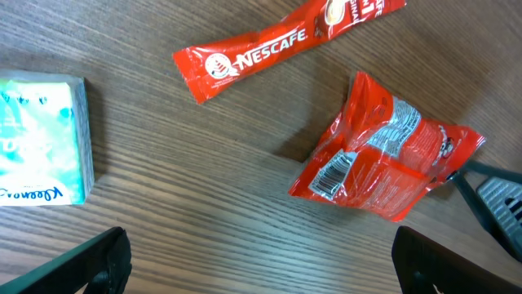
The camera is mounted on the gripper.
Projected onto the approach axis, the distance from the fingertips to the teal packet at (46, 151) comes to 5 centimetres.
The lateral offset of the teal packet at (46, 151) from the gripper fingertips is 11 centimetres to the left.
